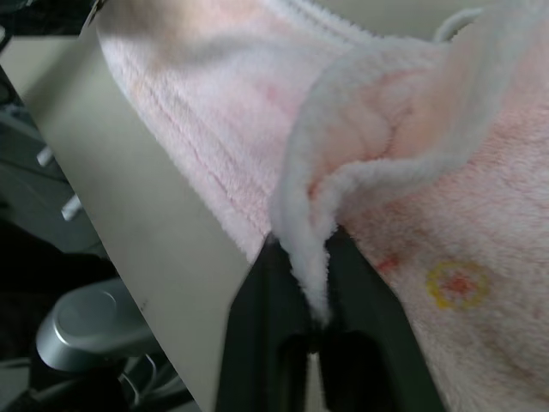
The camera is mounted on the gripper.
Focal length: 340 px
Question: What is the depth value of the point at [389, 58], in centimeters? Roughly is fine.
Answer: 8

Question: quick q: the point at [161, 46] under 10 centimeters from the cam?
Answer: No

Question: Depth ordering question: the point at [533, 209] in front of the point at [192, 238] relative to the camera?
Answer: Yes

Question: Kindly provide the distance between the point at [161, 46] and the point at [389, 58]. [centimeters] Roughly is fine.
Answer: 18

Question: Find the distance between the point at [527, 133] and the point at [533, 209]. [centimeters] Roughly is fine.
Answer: 2

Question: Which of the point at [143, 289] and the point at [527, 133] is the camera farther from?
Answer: point at [143, 289]

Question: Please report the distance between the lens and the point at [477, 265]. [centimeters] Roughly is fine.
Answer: 8

